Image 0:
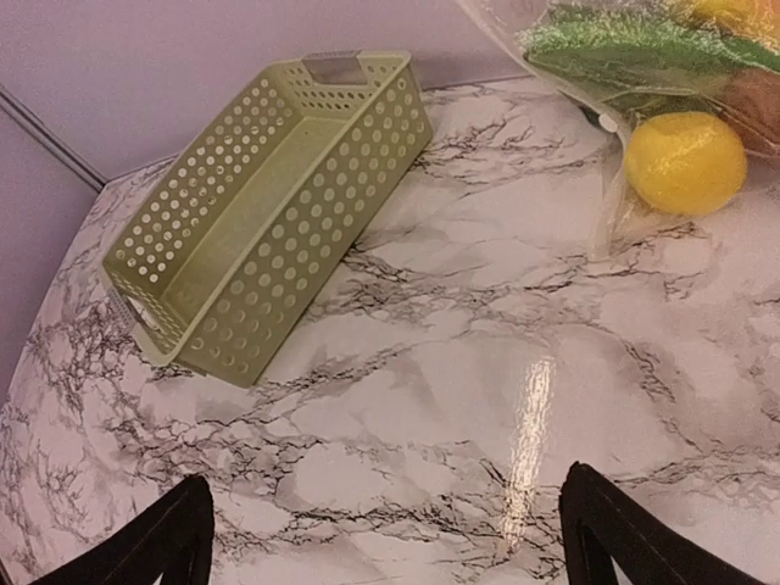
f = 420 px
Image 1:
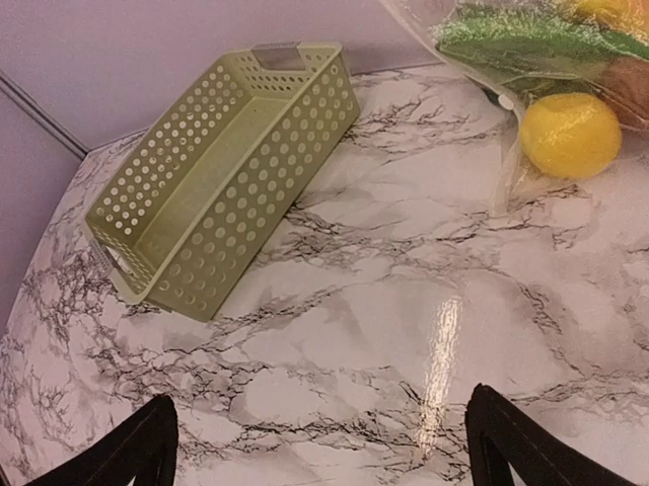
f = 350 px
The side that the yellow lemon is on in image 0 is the right.
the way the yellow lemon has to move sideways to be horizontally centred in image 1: left.
